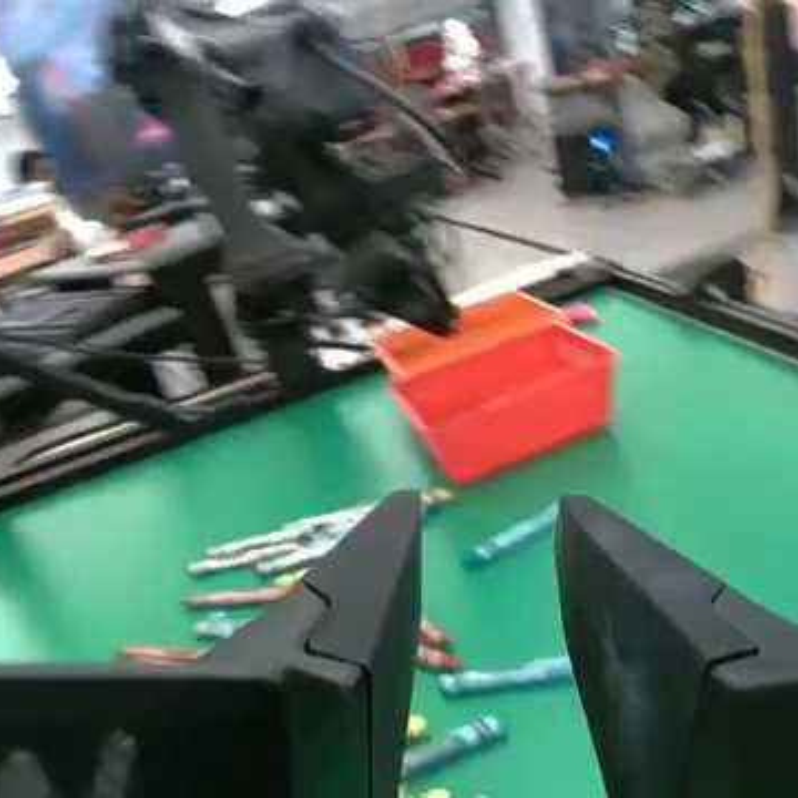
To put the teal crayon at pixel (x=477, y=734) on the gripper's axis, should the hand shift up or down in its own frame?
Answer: down
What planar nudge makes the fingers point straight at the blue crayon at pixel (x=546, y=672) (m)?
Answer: 0.057 metres right; 0.211 metres down
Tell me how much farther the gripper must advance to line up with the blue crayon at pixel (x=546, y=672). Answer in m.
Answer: 0.205 metres
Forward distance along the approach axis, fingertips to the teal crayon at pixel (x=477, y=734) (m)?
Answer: 0.169 metres
